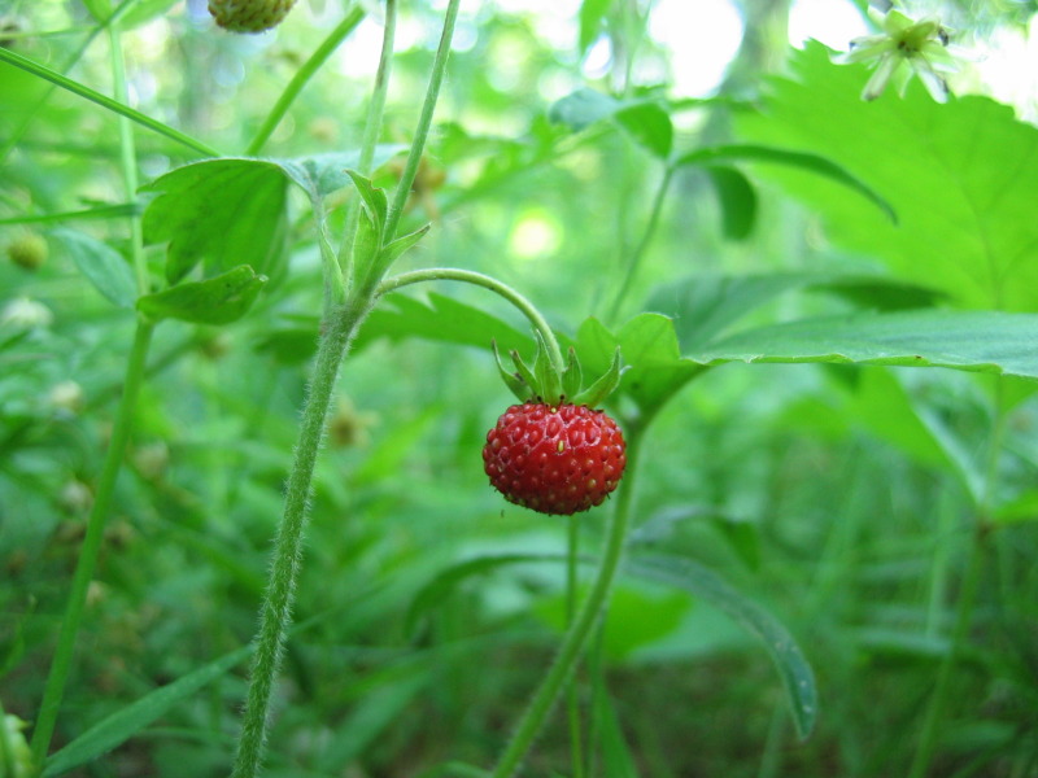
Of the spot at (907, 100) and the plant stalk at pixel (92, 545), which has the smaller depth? The plant stalk at pixel (92, 545)
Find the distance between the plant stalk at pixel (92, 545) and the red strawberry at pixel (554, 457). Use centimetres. 4.4 centimetres
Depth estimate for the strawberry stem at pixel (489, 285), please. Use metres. 0.095 metres
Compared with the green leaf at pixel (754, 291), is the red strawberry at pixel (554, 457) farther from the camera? No
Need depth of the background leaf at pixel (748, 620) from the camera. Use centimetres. 11.8 centimetres
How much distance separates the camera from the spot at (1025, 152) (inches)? 4.9 inches
